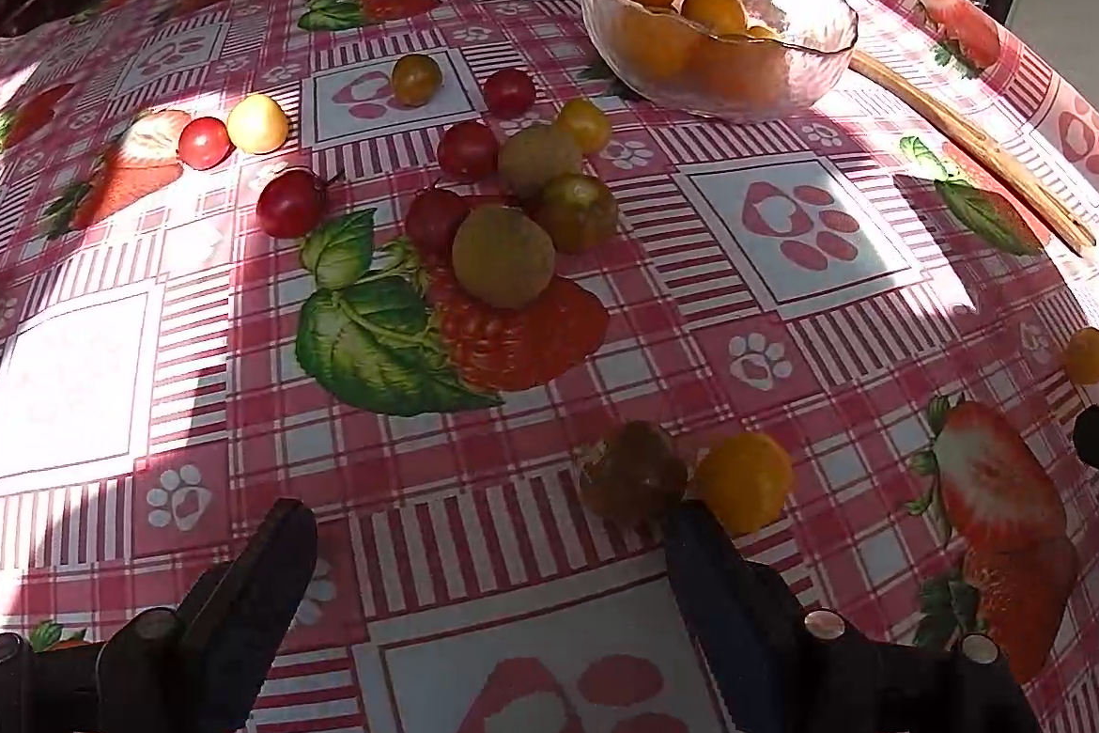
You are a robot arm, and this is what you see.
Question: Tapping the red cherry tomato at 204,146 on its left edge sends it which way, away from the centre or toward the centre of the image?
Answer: toward the centre

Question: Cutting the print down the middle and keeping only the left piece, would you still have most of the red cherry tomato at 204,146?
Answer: yes

